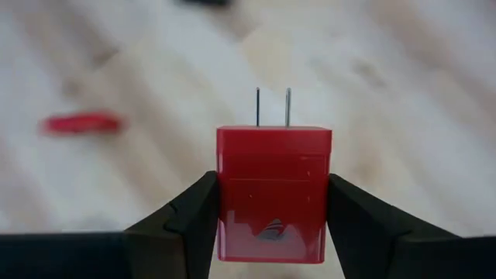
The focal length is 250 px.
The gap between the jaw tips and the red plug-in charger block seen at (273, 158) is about 18 millimetres.
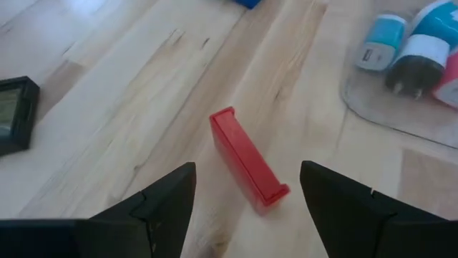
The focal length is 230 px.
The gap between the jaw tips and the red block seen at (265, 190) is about 20 millimetres.
